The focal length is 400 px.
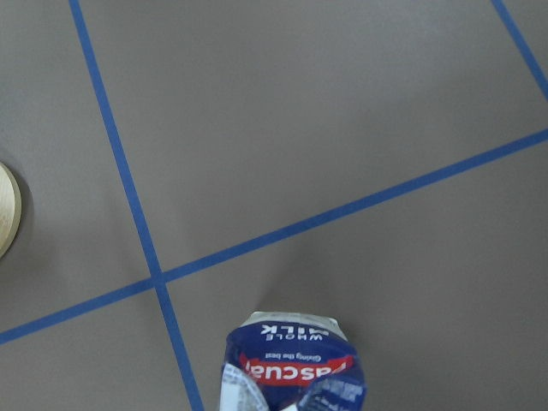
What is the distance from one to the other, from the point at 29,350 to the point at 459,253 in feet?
1.279

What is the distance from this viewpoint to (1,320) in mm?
360

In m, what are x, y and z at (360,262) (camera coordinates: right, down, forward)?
(0.076, 0.048, 0.351)

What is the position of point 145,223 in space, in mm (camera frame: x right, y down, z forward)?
(-119, 15, 369)

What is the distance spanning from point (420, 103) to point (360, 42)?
3.31 inches

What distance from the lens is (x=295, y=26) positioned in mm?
397

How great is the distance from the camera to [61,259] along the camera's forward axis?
367 mm

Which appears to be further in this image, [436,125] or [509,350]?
[436,125]

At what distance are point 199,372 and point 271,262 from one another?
112 millimetres

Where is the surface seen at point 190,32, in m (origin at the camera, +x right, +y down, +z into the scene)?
(-0.085, -0.178, 0.403)

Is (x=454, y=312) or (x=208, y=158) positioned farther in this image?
(x=208, y=158)

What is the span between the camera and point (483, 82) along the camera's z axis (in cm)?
37.5

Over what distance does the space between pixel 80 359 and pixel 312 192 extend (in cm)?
25.4

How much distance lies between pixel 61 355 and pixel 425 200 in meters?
0.352

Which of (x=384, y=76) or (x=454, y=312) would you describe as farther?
(x=384, y=76)

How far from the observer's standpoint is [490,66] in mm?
377

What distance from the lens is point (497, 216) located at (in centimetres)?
35.1

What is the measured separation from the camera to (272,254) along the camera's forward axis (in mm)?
357

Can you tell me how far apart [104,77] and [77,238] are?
16.2cm

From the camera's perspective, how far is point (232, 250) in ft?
1.180

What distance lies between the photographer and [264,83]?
38.7 centimetres
